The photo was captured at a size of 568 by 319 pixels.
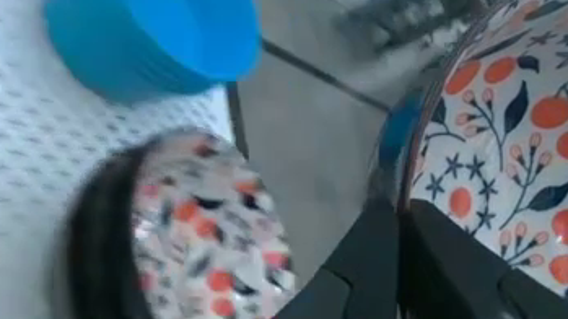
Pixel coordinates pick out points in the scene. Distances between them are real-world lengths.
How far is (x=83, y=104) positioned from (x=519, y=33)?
279mm

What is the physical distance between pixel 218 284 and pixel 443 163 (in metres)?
0.202

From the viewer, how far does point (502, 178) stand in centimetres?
15.5

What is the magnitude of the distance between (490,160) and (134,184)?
0.160 metres

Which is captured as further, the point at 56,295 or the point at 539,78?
the point at 56,295

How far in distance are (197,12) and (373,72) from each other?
3.096 m

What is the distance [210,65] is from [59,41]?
0.091m

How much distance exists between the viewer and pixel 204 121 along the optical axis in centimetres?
42.8

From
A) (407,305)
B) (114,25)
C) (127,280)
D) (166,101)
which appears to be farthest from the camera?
(166,101)

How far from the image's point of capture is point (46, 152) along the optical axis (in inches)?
12.23

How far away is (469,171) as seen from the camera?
0.489ft

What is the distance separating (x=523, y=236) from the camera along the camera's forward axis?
0.156 meters

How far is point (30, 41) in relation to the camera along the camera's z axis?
0.332m

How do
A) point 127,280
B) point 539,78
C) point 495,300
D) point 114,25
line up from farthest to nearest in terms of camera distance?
1. point 114,25
2. point 127,280
3. point 539,78
4. point 495,300

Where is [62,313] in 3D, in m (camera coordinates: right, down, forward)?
(-0.110, 0.077, 0.281)

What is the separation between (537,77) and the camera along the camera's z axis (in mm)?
150

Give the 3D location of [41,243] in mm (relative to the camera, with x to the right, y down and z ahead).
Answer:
(-124, 43, 287)

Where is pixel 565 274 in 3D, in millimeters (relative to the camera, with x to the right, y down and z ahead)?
(87, 36, 155)

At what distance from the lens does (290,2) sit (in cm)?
273.9

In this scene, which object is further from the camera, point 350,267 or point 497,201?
point 497,201

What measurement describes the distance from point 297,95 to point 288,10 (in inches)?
22.62

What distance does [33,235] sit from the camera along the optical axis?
0.284m

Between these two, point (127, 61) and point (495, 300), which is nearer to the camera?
point (495, 300)
